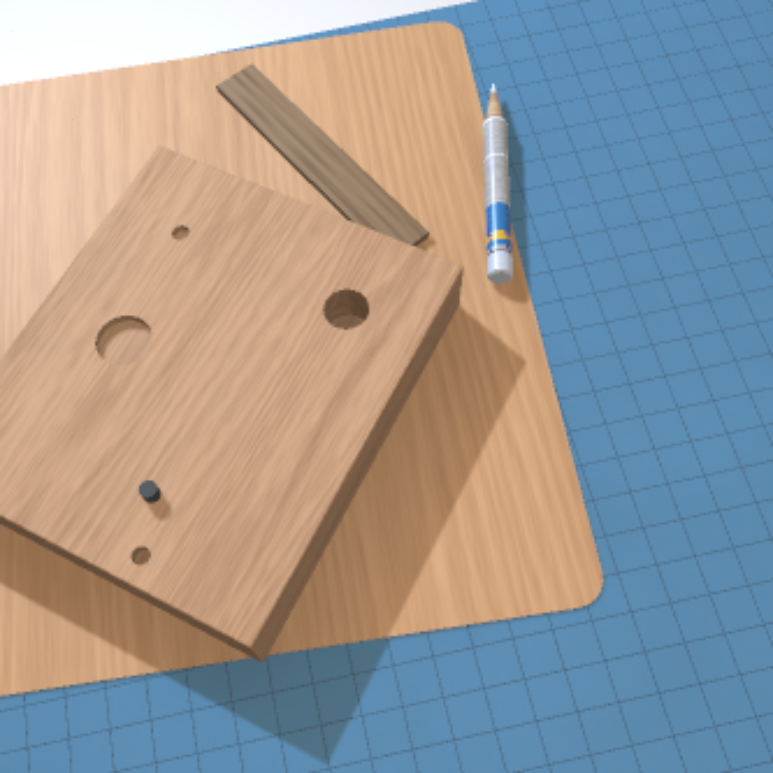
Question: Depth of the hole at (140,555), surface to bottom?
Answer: 0.2 inches.

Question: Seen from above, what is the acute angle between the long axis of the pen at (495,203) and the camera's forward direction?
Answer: 2 degrees.

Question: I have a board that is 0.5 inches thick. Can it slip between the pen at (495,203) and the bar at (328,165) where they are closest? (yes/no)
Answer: Yes.

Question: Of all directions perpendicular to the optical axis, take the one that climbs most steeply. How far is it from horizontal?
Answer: 27 degrees.

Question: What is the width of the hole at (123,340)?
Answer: 0.9 inches.

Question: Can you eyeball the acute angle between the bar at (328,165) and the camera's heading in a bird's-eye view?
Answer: 38 degrees.

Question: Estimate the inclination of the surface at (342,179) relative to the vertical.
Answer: 90 degrees.

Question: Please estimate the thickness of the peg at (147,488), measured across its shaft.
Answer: 0.3 inches.

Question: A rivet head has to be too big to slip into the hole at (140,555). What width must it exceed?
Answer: 0.3 inches.

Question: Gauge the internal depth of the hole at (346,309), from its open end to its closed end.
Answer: 0.8 inches.

